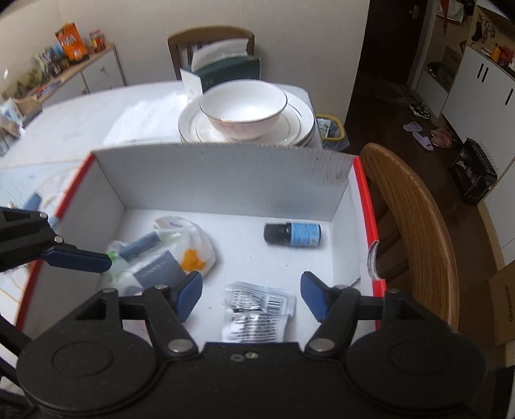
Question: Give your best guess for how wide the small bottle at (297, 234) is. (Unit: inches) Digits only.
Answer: 1.0

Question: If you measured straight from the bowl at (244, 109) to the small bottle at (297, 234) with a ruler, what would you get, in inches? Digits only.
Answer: 7.8

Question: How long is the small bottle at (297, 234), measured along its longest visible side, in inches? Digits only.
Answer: 2.5

